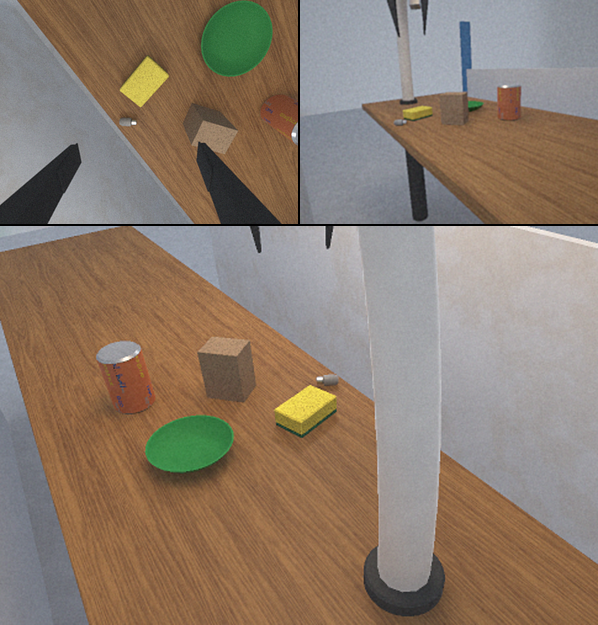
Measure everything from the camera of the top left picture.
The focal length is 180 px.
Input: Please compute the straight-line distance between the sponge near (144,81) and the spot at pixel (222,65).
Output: roughly 16.8 centimeters
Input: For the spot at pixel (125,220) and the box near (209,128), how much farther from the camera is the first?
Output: roughly 47.4 centimeters
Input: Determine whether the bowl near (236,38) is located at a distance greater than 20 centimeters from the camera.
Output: yes
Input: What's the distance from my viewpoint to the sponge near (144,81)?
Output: roughly 36.4 centimeters
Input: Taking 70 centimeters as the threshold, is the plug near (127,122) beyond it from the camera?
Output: no
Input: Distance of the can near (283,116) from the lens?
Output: roughly 35.3 centimeters
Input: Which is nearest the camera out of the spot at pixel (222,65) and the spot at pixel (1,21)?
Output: the spot at pixel (222,65)
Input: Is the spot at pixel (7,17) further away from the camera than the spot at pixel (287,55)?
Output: yes
